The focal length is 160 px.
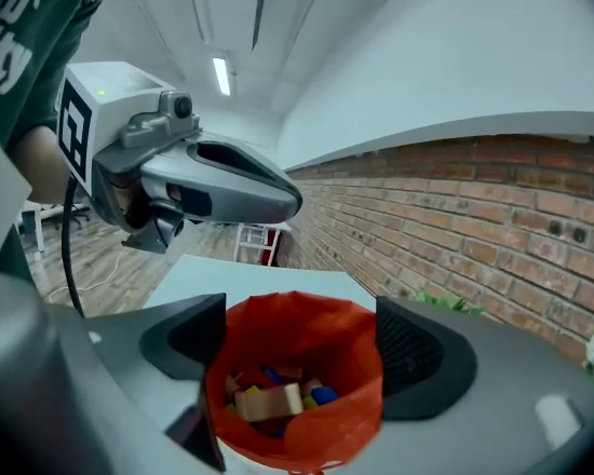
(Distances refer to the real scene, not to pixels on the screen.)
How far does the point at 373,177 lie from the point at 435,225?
453 millimetres

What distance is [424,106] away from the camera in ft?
1.240

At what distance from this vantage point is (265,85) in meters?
2.421

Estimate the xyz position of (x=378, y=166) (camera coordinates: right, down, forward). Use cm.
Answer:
(44.2, -37.6, 77.7)

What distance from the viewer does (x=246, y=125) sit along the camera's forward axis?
3362 millimetres

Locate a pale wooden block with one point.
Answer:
(265, 401)

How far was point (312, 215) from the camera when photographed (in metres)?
1.536

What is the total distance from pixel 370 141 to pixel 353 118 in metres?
0.284

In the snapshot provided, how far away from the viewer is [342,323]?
7.45 inches

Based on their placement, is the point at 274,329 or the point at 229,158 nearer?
the point at 229,158

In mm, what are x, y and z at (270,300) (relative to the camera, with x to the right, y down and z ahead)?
(-35, 85, 214)

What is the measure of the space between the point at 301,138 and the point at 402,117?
1.524m

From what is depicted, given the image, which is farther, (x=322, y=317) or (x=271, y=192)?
(x=322, y=317)

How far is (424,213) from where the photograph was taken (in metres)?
0.523

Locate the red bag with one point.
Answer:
(315,429)

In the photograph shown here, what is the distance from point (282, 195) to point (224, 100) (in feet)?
15.011

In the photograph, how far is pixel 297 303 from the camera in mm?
215

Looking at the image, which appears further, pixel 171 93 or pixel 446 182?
pixel 446 182

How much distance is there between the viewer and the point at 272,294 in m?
0.221
